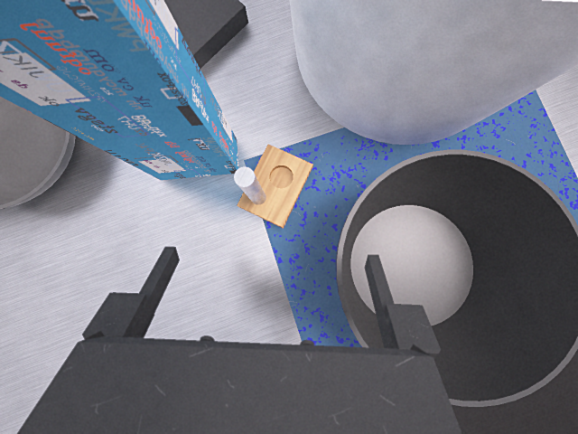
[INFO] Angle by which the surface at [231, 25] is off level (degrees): 89 deg
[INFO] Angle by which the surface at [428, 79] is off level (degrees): 87 deg
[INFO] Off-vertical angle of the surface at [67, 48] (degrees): 0 deg
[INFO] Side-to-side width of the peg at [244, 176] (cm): 1.3cm
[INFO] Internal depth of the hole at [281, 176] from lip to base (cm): 0.6cm
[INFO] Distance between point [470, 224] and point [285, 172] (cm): 16.6cm
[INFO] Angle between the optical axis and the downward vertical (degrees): 7 deg
